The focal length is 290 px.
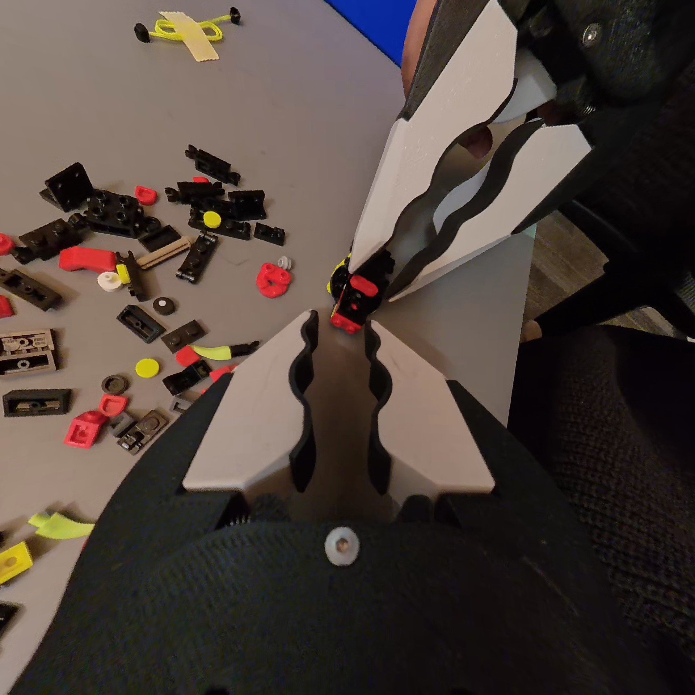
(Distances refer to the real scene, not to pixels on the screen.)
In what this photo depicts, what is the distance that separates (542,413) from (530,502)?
162mm

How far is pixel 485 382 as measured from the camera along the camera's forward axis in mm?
204

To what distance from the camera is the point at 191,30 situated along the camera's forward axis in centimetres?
17.4

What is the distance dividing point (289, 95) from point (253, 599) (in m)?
0.26

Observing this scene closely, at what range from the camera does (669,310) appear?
0.27 m

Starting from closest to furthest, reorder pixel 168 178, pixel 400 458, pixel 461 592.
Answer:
pixel 461 592, pixel 400 458, pixel 168 178

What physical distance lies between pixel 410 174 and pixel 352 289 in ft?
0.19

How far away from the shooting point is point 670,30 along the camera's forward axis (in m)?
0.10

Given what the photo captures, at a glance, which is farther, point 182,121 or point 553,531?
point 182,121

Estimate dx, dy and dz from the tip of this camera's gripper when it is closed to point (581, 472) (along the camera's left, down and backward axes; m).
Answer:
(-0.125, 0.081, -0.003)

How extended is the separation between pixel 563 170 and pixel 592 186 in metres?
0.16

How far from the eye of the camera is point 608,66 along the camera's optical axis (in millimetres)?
103

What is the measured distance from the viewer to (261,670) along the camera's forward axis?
0.125 ft

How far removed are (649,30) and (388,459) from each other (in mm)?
165

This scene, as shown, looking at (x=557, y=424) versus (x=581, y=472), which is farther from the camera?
(x=557, y=424)

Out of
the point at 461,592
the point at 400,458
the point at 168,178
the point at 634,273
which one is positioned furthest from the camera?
the point at 634,273

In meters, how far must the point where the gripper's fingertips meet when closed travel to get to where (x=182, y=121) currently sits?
0.14

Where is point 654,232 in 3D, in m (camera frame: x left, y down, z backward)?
(-0.242, -0.091, -0.230)

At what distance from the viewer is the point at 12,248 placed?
0.11 meters

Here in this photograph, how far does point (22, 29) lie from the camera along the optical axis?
0.14m

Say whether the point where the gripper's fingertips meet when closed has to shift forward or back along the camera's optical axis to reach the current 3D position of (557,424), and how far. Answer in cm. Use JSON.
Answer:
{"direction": "forward", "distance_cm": 2.8}

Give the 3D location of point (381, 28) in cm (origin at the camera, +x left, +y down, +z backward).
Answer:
(-2.9, -26.9, -24.6)

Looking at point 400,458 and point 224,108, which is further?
point 224,108

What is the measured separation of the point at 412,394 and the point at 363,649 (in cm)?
5.8

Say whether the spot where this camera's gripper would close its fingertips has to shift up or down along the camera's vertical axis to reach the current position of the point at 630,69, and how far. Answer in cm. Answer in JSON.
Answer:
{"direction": "up", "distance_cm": 8.4}

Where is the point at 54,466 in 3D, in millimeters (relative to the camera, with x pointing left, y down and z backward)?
(103, 42, -102)

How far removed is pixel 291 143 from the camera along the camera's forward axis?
18.8 centimetres
